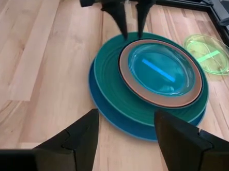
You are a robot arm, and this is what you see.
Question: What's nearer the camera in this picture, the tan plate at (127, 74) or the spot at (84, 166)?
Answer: the spot at (84, 166)

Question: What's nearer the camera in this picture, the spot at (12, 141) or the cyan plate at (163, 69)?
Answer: the spot at (12, 141)

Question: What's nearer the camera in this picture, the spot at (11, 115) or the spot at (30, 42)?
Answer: the spot at (11, 115)

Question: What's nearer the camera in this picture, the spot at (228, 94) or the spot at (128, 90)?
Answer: the spot at (128, 90)

